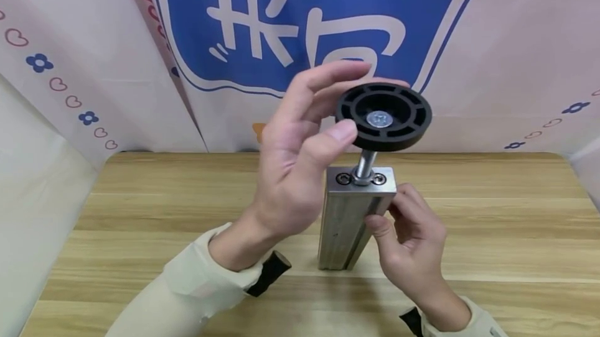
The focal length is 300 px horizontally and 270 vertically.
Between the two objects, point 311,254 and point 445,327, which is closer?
point 445,327

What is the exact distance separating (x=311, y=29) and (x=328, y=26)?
2.1 cm

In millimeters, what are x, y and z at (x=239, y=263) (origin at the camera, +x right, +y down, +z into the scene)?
(-49, 85, 236)

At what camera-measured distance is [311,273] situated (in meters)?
0.515

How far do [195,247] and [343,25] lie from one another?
12.89 inches

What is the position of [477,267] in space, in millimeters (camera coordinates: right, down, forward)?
(300, 188, 510)

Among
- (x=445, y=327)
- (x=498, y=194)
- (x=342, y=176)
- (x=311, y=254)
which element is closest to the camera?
(x=342, y=176)

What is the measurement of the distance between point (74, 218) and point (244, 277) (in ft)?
1.747

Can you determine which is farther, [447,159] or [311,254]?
[447,159]

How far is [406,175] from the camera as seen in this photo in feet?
2.082

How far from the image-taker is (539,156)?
2.138 feet

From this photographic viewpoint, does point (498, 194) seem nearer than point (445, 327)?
No

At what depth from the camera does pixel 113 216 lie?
0.584m

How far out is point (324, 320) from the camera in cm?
46.9

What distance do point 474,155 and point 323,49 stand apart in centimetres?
45.1

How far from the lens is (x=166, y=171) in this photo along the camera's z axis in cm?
65.4

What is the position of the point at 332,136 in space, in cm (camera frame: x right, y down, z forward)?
(1.9, -2.0, 17.3)

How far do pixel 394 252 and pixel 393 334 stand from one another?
25.8 cm

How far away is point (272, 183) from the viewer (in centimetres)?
19.3

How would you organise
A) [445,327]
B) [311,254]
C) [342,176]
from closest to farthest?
[342,176] → [445,327] → [311,254]

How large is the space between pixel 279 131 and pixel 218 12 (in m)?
0.317

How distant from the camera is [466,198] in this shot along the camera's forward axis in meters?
0.601

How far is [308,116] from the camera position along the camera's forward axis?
21.3 cm
